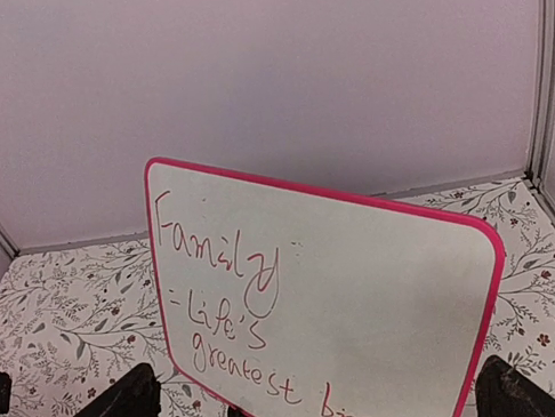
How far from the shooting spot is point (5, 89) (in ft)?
1.889

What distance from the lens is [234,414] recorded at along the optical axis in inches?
15.70

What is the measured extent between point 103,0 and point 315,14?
319mm

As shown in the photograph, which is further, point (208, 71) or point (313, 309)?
point (208, 71)

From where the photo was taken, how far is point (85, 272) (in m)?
0.695

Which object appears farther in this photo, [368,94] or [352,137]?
[352,137]

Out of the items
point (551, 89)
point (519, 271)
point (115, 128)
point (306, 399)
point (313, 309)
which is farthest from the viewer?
point (115, 128)

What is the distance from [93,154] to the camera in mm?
656

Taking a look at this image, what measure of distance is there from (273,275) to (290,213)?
2.36 inches

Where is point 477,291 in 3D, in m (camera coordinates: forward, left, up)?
(0.214, -0.122, -0.053)

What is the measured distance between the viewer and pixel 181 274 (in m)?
0.402

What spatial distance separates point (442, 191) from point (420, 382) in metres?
0.442

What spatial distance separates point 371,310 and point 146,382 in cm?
20.2

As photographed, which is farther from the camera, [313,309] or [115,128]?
[115,128]

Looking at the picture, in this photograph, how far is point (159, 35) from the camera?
1.706 feet

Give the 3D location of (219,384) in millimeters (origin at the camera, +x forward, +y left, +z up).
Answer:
(415, 69, -202)

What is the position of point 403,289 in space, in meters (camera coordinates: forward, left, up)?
(0.246, -0.083, -0.055)

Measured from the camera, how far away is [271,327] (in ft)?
1.098

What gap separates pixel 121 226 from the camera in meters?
0.761

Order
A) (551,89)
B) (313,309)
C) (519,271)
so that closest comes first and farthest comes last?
(313,309) → (519,271) → (551,89)

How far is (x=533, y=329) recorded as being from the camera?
390 millimetres

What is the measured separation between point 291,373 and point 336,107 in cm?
39.9

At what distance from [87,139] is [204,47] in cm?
28.2
